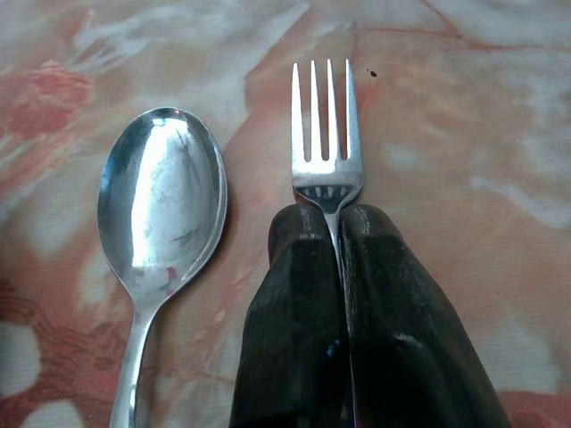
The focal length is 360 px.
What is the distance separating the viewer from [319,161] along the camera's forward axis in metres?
0.116

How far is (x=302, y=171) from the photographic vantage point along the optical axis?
0.378 ft

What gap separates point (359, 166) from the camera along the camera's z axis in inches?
4.48

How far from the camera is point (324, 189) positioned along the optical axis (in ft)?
0.364
